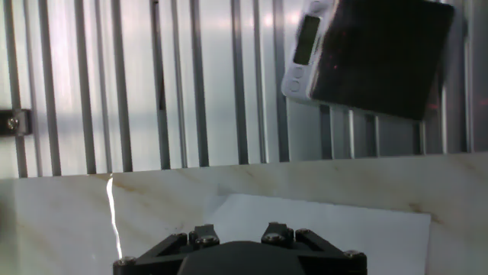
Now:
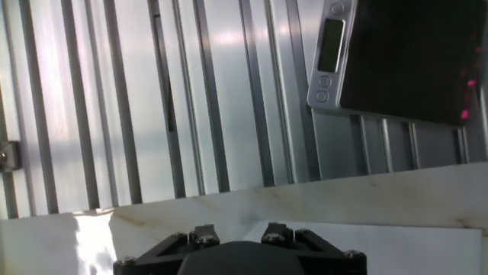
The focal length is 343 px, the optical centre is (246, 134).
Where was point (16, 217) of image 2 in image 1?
[25, 177]
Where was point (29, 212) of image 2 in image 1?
[36, 173]
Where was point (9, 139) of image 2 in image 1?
[22, 107]
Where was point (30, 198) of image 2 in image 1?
[37, 159]
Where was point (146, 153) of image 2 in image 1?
[138, 127]
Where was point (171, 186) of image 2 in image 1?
[158, 158]
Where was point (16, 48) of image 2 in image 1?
[31, 26]
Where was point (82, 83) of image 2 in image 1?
[86, 61]
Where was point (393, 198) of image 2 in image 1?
[354, 183]
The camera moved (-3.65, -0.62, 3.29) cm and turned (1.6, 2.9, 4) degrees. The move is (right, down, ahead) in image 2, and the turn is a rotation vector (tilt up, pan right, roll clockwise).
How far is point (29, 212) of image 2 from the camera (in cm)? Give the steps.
Same point in image 1: (36, 173)
Lens distortion: small
With the camera's turn undone = (36, 173) rotated by (-1.6, -2.9, -4) degrees = (14, 200)
Shift in x = 14 - 29 = -15 px
Pixels from centre = 14 - 246 = -232 px
Depth = (focal length × move right - pixels from centre × move ahead) / shift = (343 × (-3.65) - (-232) × 3.29) / (-15) = (-1251.95 - (-763.28)) / (-15) = -488.67 / (-15) = 32.6 cm
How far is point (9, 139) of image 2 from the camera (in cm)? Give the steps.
Same point in image 1: (22, 107)
Lens distortion: small
With the camera's turn undone = (22, 107) rotated by (-1.6, -2.9, -4) degrees = (-4, 133)
Shift in x = -4 - 9 = -13 px
Pixels from centre = -4 - 246 = -250 px
Depth = (focal length × move right - pixels from centre × move ahead) / shift = (343 × (-3.65) - (-250) × 3.29) / (-13) = (-1251.95 - (-822.5)) / (-13) = -429.45 / (-13) = 33.0 cm
